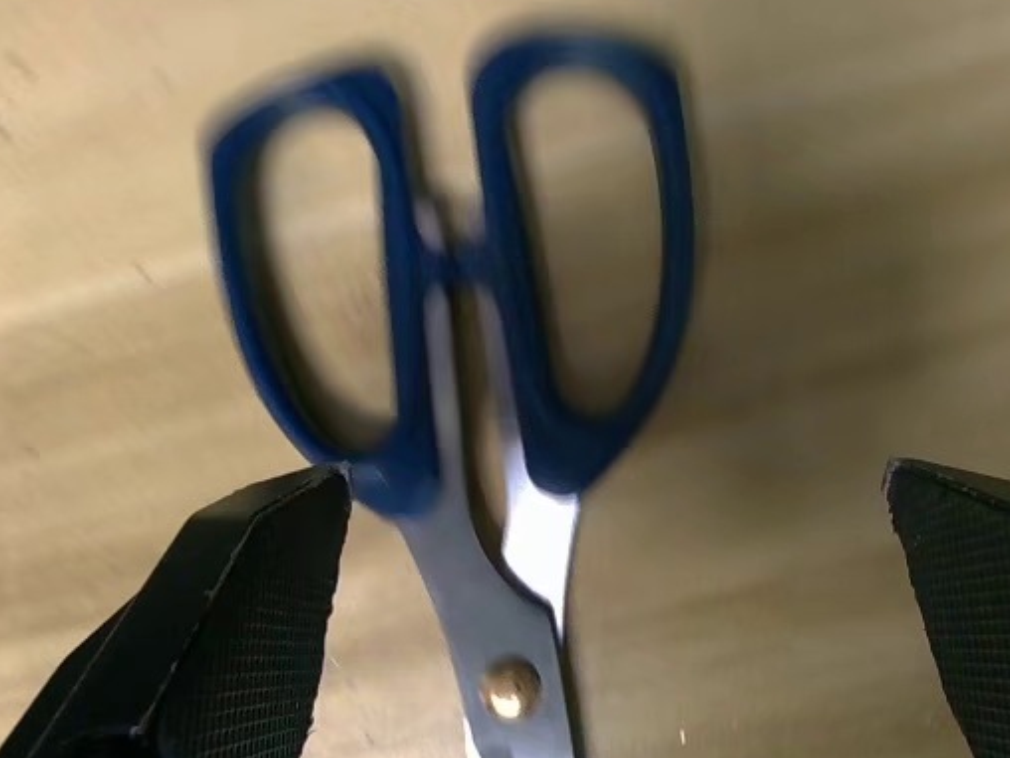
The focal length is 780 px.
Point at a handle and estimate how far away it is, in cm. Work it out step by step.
Location: (569, 444)
Edges: (576, 33), (594, 481)
Span in the image = √((594 - 576)² + (481 - 33)²) = 448 px
True span ≈ 8.3 cm
Depth = focal length · true span / span in the image = 780 · 8.3 / 448 = 14.5 cm
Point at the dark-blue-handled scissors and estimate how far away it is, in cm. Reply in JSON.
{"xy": [502, 605], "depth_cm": 13.7}
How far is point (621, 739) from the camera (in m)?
0.139
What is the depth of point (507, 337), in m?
0.139
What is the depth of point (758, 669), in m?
0.137
